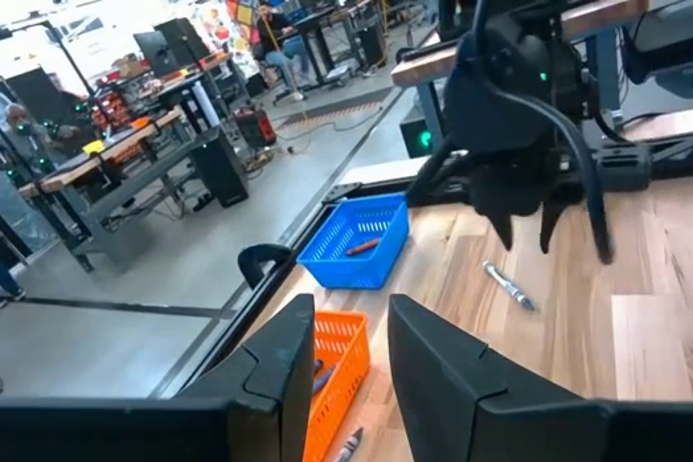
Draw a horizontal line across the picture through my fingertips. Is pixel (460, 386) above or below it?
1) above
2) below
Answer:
2)
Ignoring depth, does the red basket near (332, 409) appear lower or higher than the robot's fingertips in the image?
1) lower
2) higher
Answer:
1)
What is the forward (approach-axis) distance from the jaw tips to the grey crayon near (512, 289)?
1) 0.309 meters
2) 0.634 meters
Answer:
1)
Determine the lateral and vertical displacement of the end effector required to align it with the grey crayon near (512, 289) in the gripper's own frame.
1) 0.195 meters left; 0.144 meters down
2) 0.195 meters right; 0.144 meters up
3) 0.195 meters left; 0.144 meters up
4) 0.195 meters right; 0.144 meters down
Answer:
4)
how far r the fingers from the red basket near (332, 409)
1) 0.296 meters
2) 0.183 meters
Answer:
1)
